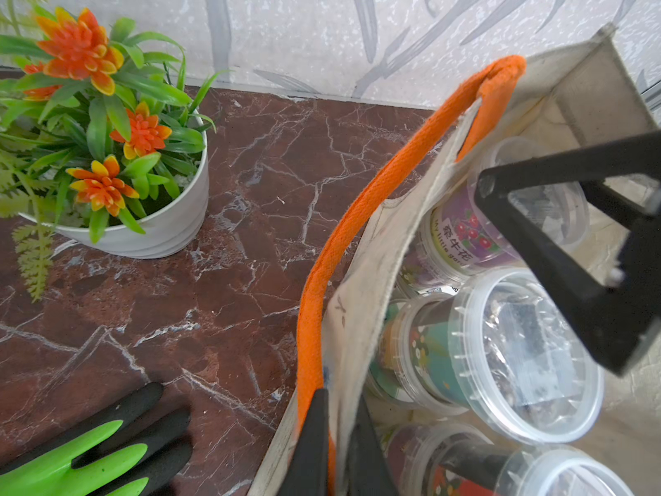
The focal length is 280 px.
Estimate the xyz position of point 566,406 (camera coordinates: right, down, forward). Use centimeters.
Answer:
(10.0, 6.3, 11.5)

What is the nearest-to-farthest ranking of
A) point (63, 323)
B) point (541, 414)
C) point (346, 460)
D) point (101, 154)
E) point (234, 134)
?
1. point (346, 460)
2. point (541, 414)
3. point (101, 154)
4. point (63, 323)
5. point (234, 134)

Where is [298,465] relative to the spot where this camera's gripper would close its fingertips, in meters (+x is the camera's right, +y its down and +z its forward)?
(-0.010, -0.003, -0.031)

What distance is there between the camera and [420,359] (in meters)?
0.154

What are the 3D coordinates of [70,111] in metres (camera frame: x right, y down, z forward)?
(-0.150, -0.074, 0.164)

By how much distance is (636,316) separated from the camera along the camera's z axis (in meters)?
0.075

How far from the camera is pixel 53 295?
258mm

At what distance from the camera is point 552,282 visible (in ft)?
0.320

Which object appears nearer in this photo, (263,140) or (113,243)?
(113,243)

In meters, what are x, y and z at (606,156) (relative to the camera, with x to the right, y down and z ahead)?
(0.082, -0.025, 0.080)

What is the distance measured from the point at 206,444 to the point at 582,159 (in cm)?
31.6

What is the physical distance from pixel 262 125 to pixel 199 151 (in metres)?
0.185

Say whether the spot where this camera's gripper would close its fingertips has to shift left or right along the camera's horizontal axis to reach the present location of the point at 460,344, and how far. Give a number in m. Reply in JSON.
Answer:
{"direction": "right", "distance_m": 0.051}

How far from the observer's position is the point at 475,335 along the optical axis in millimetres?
112

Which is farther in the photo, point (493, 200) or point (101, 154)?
point (101, 154)

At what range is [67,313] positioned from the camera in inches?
10.08

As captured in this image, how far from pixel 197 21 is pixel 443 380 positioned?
421 mm

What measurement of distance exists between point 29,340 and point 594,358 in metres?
0.377

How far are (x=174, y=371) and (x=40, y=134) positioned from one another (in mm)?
196

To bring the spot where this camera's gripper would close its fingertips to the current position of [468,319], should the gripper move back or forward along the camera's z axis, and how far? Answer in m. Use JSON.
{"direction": "forward", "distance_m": 0.020}

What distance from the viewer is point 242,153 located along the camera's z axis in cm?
35.2

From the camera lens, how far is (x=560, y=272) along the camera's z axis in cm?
9.6

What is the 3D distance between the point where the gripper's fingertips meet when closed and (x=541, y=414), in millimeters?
87

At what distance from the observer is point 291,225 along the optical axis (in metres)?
0.338

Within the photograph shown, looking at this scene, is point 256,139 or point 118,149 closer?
point 118,149

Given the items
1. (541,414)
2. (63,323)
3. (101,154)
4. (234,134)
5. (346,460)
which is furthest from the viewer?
(234,134)

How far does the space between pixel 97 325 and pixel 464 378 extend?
30.5 centimetres
